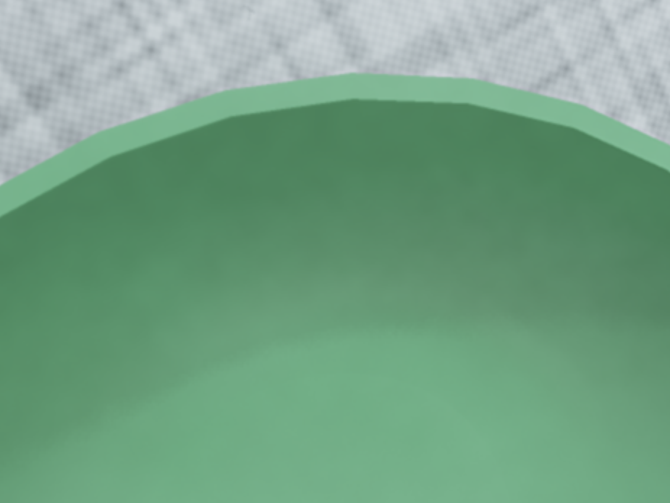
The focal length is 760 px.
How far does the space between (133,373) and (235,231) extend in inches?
1.23

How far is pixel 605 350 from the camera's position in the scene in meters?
0.133

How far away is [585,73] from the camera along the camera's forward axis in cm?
13.7

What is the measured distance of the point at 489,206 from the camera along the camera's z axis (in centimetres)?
11.6

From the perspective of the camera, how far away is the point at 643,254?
0.117m

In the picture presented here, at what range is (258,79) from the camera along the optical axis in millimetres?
127

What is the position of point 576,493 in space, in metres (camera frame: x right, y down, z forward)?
(0.047, 0.047, 0.147)

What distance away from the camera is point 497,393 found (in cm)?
14.1

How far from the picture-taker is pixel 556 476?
14.7 centimetres

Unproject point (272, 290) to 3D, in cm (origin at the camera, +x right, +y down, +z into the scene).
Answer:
(-1.0, 0.6, 12.6)

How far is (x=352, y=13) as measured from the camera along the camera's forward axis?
0.419ft

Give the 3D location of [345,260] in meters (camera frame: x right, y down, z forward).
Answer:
(0.002, 0.001, 0.125)

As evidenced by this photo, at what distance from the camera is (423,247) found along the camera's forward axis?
12.4 centimetres
